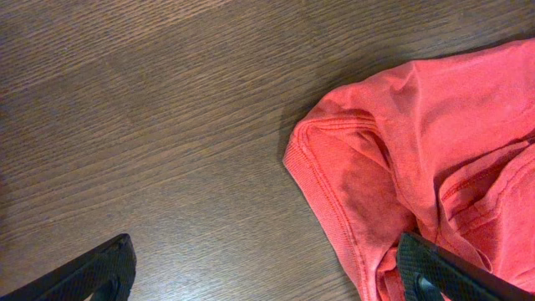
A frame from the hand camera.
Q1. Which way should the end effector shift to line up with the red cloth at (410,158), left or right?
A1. right

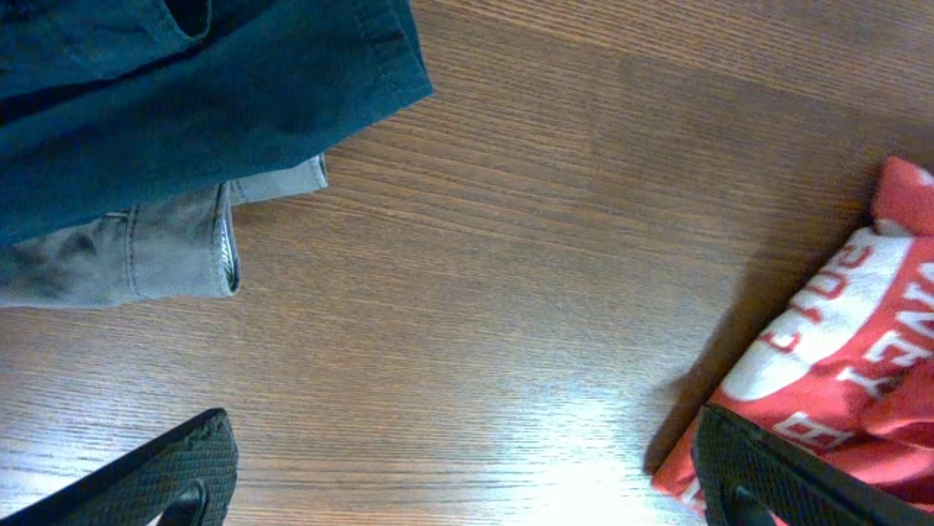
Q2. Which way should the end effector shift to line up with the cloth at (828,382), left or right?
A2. right

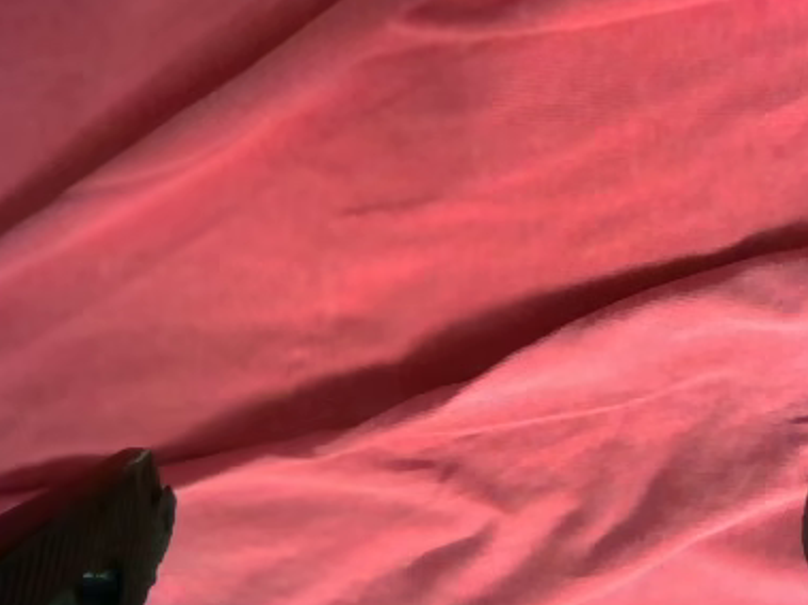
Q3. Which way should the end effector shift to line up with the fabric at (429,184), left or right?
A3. left

